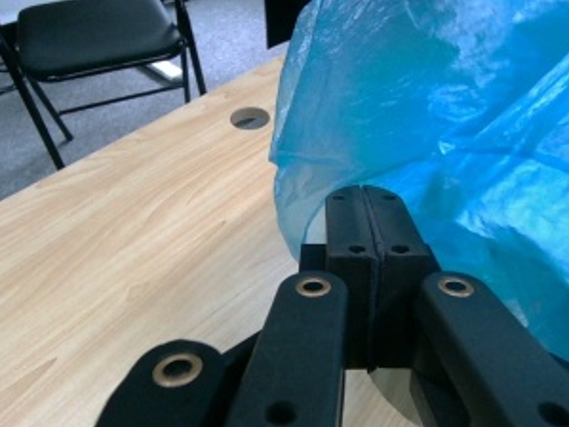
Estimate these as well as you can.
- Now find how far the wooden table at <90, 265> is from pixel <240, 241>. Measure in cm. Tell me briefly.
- approx 13 cm
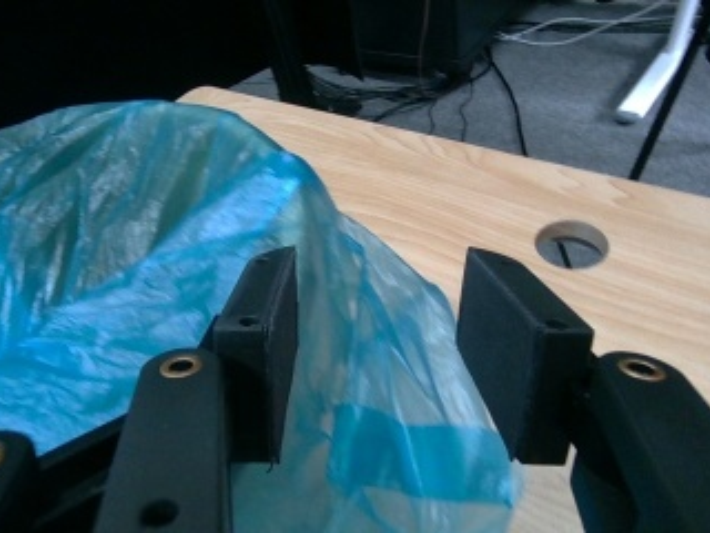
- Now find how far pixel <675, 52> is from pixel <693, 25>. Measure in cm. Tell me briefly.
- approx 10 cm
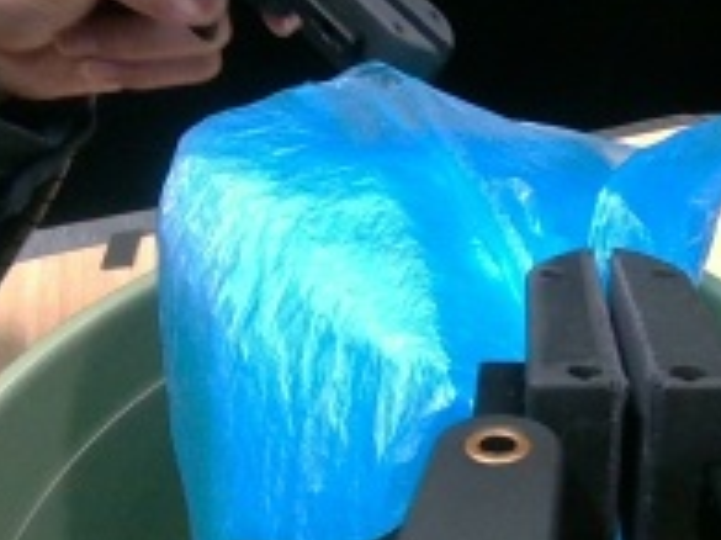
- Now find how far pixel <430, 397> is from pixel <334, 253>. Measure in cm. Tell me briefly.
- approx 3 cm
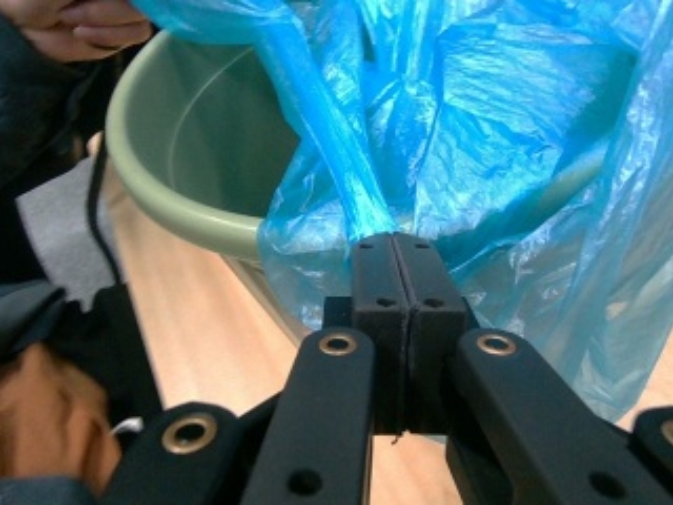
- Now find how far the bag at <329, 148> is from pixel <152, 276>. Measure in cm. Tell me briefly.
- approx 30 cm
